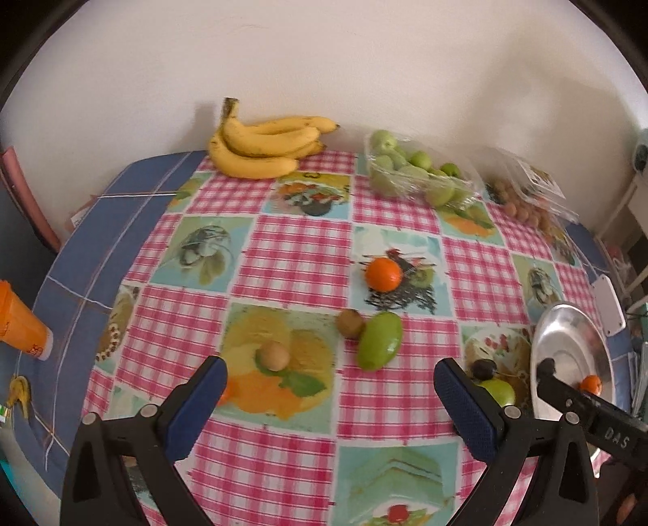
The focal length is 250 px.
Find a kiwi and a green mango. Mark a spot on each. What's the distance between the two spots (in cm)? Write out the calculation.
Kiwi: pixel (351, 324), depth ≈ 21.9 cm
Green mango: pixel (379, 340), depth ≈ 20.0 cm
Gap in the image plane ≈ 2.5 cm
Depth gap = 21.9 − 20.0 = 1.9 cm
Distance = √(gap in the image plane² + depth gap²) = √(2.5² + 1.9²) = 3.1 cm
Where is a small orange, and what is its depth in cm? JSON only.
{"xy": [383, 274], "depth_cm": 24.2}
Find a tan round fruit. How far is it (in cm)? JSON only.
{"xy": [275, 355], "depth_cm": 20.1}
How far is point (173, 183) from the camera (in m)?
0.365
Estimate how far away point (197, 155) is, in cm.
41.8
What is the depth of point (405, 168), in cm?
33.9
